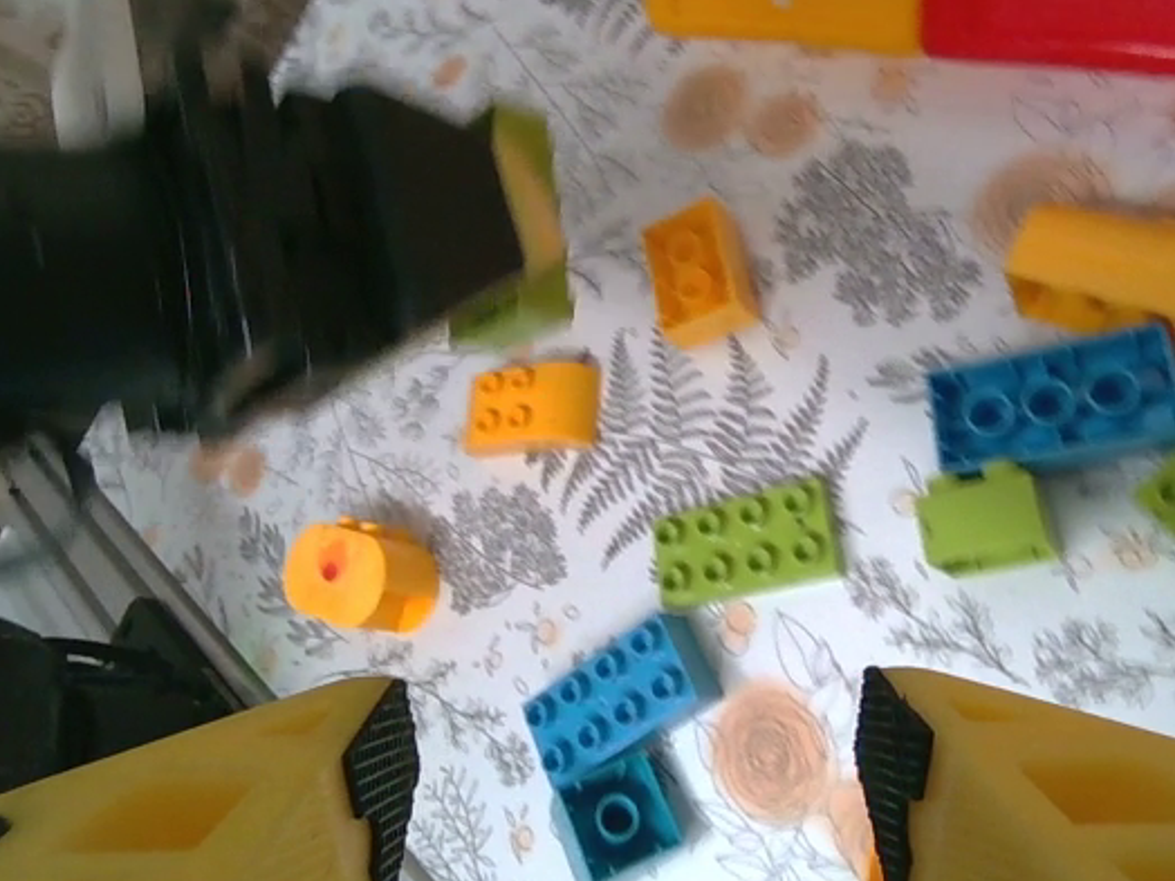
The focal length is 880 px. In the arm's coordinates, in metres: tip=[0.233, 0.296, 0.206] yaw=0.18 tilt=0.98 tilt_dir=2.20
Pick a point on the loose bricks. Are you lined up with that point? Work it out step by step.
Loose bricks: pixel (750, 539)
Going straight down, the gripper lands at: (1004, 733)
Error right in the picture ≈ -0.067 m
Error up in the picture ≈ 0.062 m
Picture right, in the arm's axes = (cos(yaw), sin(yaw)) = (cos(0.18), sin(0.18)) = (0.984, 0.179)
Picture up, in the arm's axes = (-sin(yaw), cos(yaw)) = (-0.179, 0.984)
Move = error right * picture right + error up * picture up = -0.067 * (0.984, 0.179) + 0.062 * (-0.179, 0.984) = (-0.077, 0.049) m
Target = tip + move = (0.233, 0.296) + (-0.077, 0.049) = (0.156, 0.345) m
Length of the move = sqrt((-0.077)^2 + 0.049^2) = 0.091 m
Lined up (within 0.02 m)? 0.091 >= 0.02, so no
